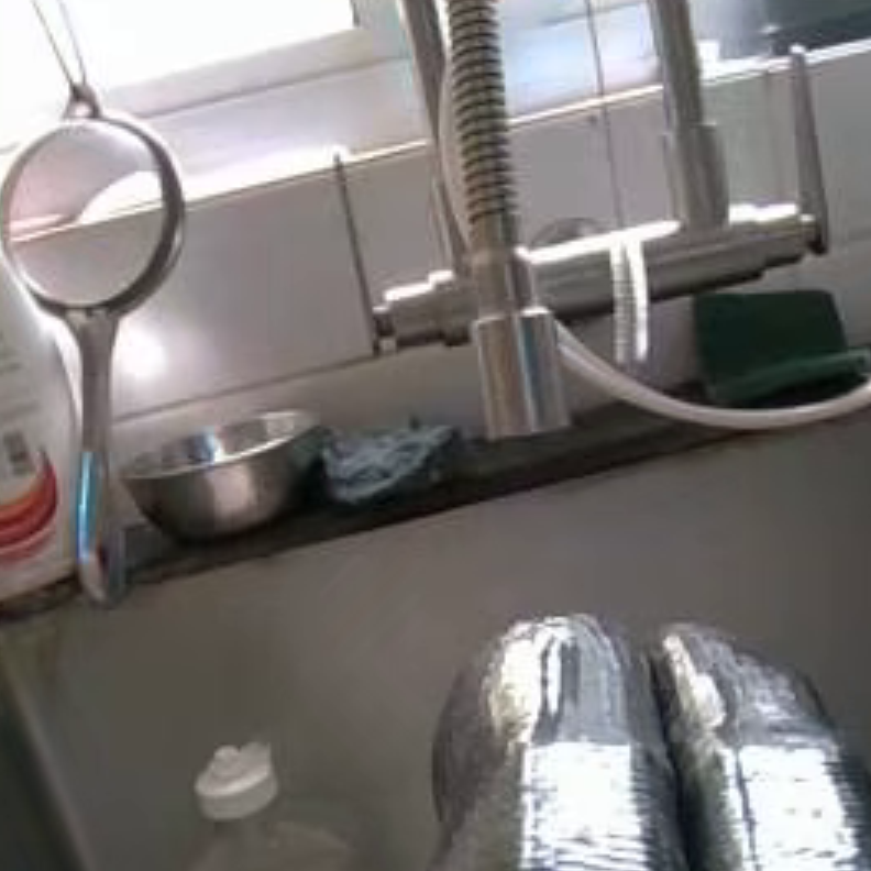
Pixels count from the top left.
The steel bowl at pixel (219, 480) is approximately 7 cm in width.
